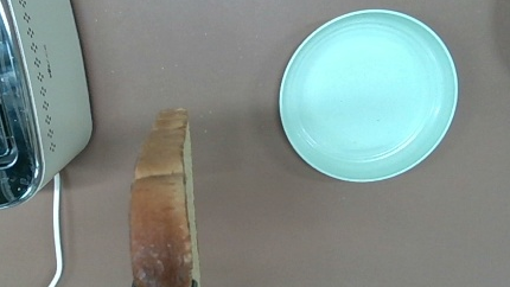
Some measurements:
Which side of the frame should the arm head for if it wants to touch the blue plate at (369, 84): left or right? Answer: right
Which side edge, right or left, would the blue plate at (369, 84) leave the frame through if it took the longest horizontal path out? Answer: left
